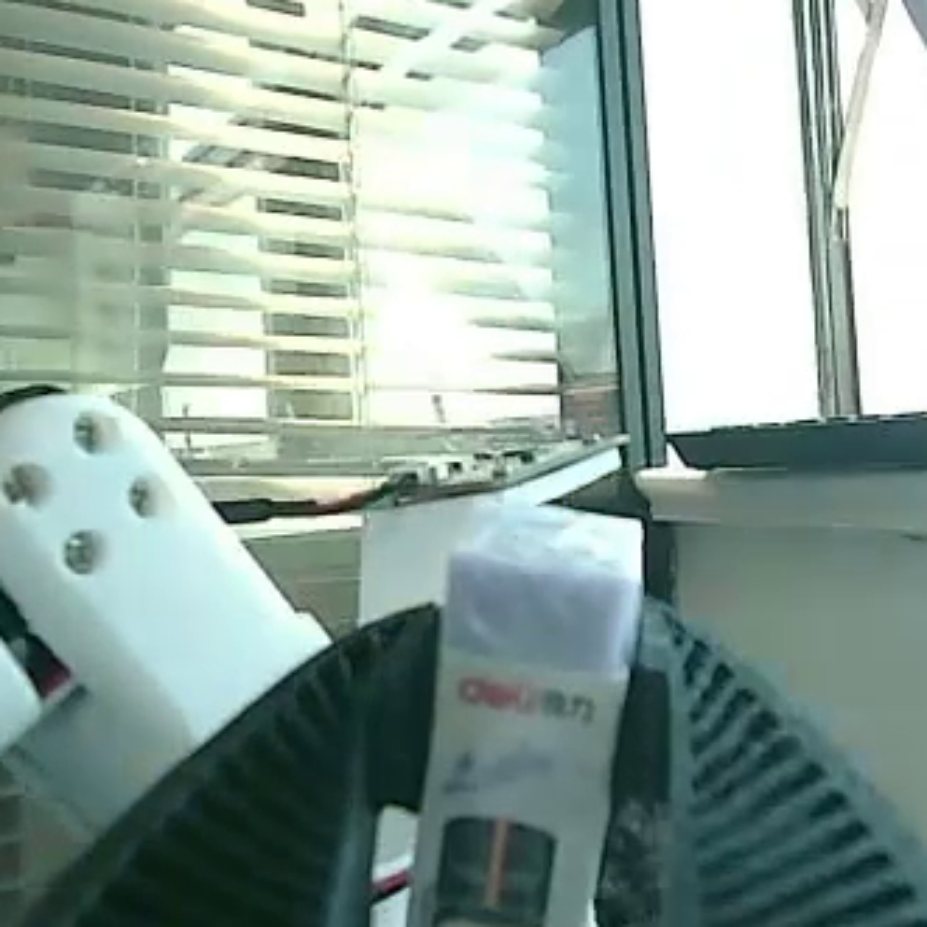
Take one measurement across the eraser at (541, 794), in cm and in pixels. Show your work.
Actual size ≈ 1.7 cm
Edges: (428, 781), (608, 802)
Size in the image = √((608 − 428)² + (802 − 781)²) = 181 px
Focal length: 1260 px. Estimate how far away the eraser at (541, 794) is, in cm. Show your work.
Depth = focal length × actual size ÷ size in the image = 1260 × 1.7 ÷ 181 = 11.8 cm
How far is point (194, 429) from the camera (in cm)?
67.0
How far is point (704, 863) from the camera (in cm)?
9.1
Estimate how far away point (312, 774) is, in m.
0.099
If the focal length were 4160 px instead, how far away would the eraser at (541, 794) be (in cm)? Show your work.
Depth = focal length × actual size ÷ size in the image = 4160 × 1.7 ÷ 181 = 39.1 cm
